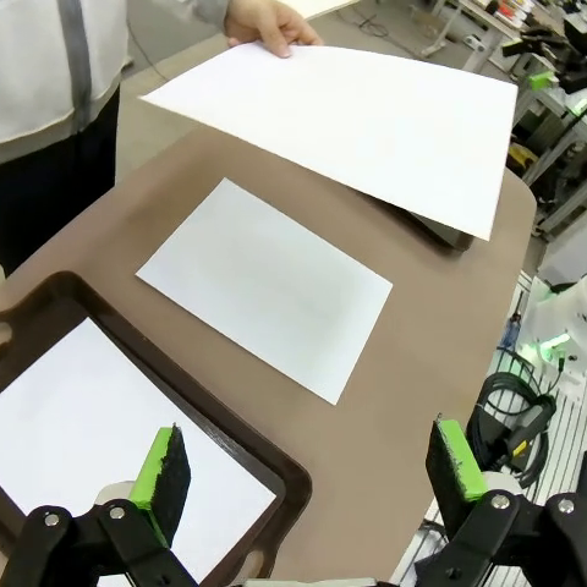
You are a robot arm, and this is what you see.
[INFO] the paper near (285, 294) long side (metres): 0.299
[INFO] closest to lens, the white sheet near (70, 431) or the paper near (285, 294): white sheet
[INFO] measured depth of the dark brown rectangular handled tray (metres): 0.475
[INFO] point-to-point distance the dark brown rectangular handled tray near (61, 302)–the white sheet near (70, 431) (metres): 0.155
